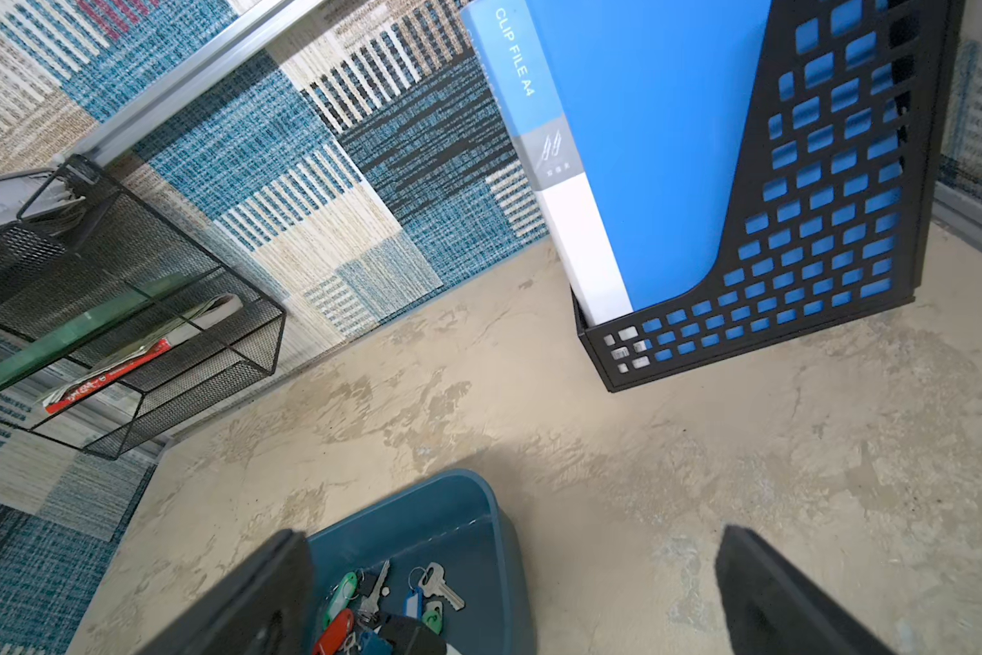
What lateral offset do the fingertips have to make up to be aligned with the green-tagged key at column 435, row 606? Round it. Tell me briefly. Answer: Best guess: 7 cm left.
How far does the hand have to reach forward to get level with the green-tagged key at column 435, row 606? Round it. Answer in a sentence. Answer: The green-tagged key at column 435, row 606 is 17 cm ahead.
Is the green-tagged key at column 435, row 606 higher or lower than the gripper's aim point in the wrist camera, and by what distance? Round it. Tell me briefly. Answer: 30 cm down.
